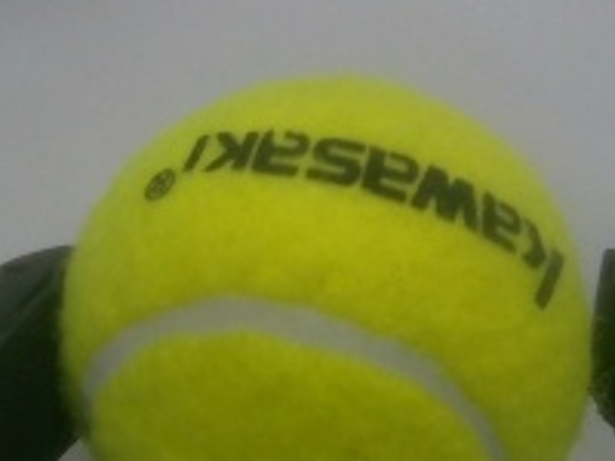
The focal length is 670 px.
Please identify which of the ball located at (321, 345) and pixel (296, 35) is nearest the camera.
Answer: ball located at (321, 345)
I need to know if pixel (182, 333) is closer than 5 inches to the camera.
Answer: Yes
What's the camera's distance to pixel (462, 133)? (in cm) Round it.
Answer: 7
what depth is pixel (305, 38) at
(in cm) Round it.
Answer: 19
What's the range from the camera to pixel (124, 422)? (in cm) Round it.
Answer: 7
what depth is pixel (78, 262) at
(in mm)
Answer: 73
